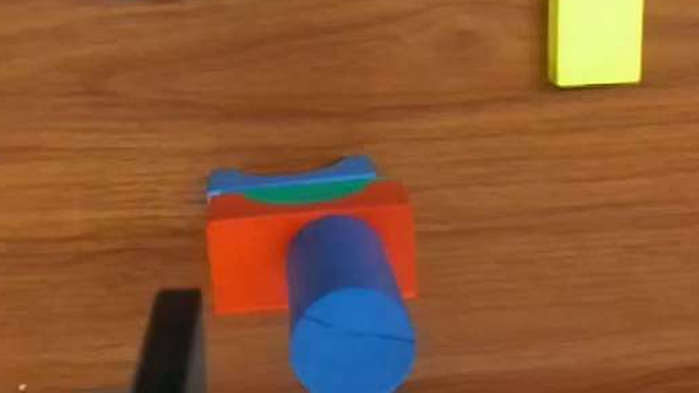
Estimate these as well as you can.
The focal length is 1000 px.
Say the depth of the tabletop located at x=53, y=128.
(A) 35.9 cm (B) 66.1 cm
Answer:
A
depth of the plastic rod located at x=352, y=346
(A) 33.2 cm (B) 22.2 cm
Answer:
B
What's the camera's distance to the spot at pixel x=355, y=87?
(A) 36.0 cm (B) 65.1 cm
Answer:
A
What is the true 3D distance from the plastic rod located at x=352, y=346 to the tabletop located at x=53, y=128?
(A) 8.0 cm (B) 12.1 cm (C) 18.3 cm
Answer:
C
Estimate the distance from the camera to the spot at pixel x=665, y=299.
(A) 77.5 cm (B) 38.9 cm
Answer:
B
